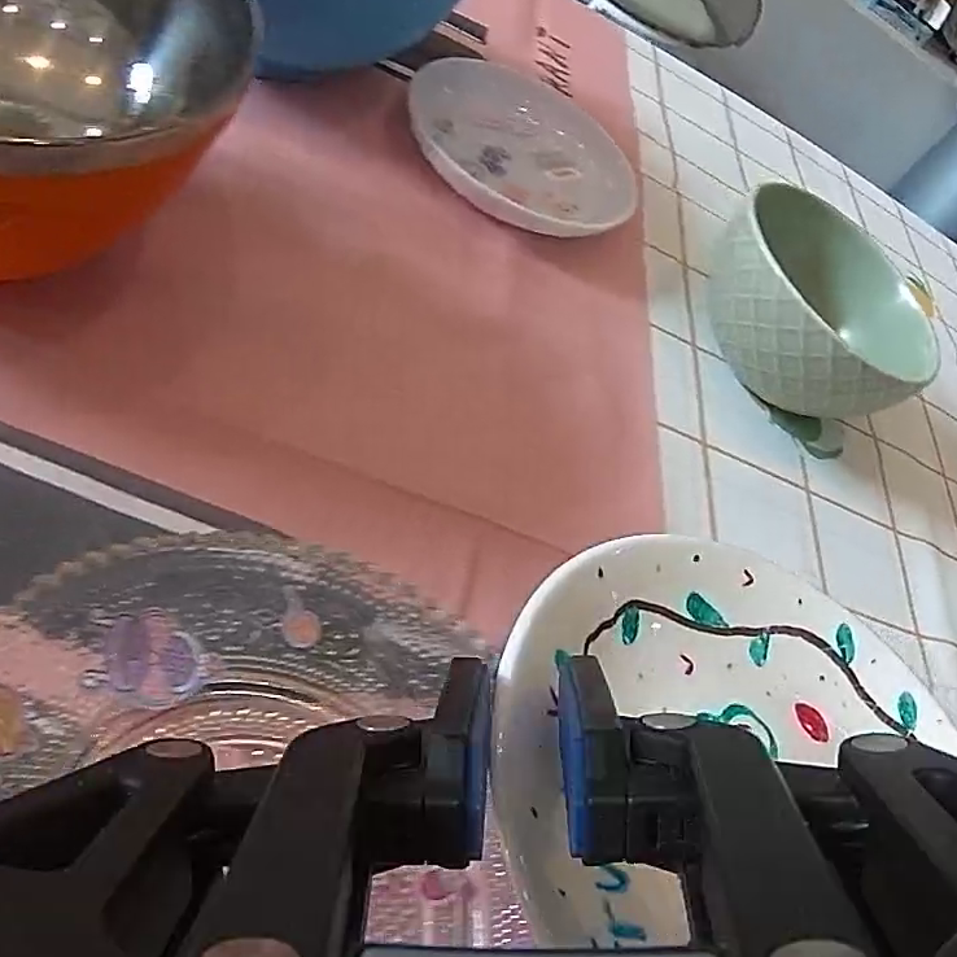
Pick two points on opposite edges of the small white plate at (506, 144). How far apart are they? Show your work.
Actual size ≈ 9.7 cm
Edges: (409, 83), (626, 218)
Size in the image = sqrt((626 - 409)^2 + (218 - 83)^2) = 256 px
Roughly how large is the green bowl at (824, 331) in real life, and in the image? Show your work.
Actual size ≈ 8.5 cm
Edges: (740, 208), (876, 410)
Size in the image = sqrt((876 - 740)^2 + (410 - 208)^2) = 244 px
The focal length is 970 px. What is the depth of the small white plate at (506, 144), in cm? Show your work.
Depth = focal length * actual size / size in the image = 970 * 9.7 / 256 = 36.8 cm
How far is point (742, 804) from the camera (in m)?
0.085
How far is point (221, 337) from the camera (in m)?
0.241
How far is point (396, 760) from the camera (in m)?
0.104
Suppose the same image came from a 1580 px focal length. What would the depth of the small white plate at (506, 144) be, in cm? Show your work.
Depth = focal length * actual size / size in the image = 1580 * 9.7 / 256 = 59.9 cm
